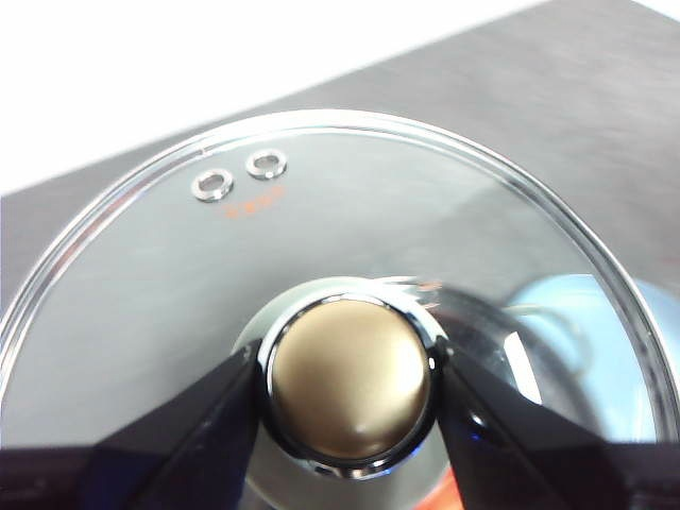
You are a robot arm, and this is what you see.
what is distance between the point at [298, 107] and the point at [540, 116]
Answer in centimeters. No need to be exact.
Around 37 cm.

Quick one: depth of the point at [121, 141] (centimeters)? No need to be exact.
Depth: 70 cm.

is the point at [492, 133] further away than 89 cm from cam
No.

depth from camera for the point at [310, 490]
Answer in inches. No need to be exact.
It's 5 in away.

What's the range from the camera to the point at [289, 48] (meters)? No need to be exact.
It's 0.74 m away.

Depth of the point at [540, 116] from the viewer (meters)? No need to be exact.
The depth is 0.73 m.

